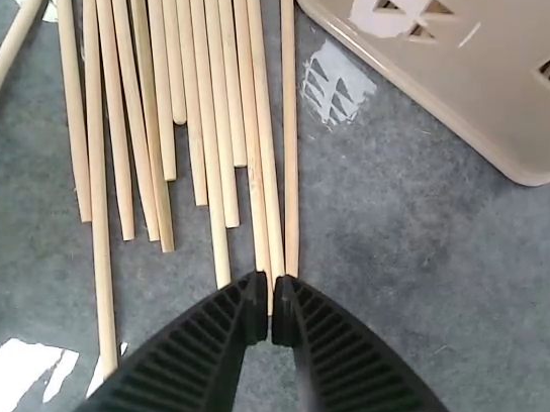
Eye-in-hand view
What is the depth value of the point at column 2, row 301 (centimetres)?
roughly 17.8 cm
how far away is the basket @ column 494, row 81 from the camera in this shot
Use centimetres.
roughly 15.6 cm
If I'm looking through this camera, how far away is the point at column 430, row 321 (centimetres)?
roughly 18.5 cm
Along the viewing direction, how far away is the point at column 35, row 36 (centimetres)?
roughly 19.3 cm
What's the camera depth reading for the point at column 390, row 120 (centimetres)?
roughly 19.6 cm
Tell me the distance between the camera and the point at column 2, row 368. Use centimetres.
roughly 17.5 cm
what depth is the point at column 118, row 139 at
Use centimetres.
roughly 18.6 cm
